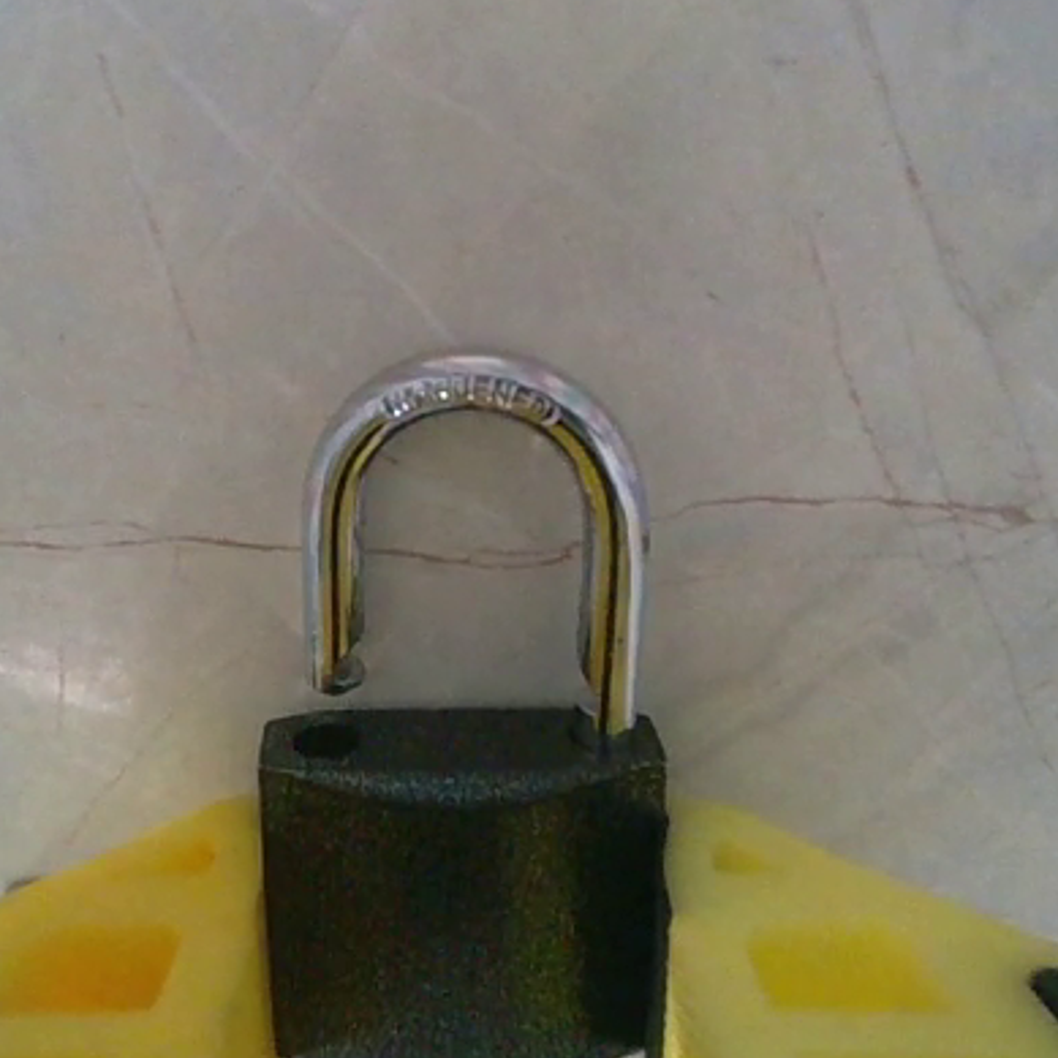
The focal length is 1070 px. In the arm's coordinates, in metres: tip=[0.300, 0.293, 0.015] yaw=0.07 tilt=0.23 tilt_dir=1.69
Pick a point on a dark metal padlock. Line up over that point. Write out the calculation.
Dark metal padlock: at (455, 852)
Spot straight below the gripper: (458, 863)
Offset right in the picture ~ 0.000 m
Offset up in the picture ~ 0.008 m
Picture right, in the arm's axes = (cos(yaw), sin(yaw)) = (cos(0.07), sin(0.07)) = (0.998, 0.070)
Picture up, in the arm's axes = (-sin(yaw), cos(yaw)) = (-0.070, 0.998)
Move = offset right * picture right + offset up * picture up = 0.000 * (0.998, 0.070) + 0.008 * (-0.070, 0.998) = (-0.001, 0.008) m
Target = tip + move = (0.300, 0.293) + (-0.001, 0.008) = (0.299, 0.301) m
Distance to move = sqrt((-0.001)**2 + 0.008**2) = 0.008 m
Lined up before moving (within 0.02 m)? 0.008 < 0.02, so yes
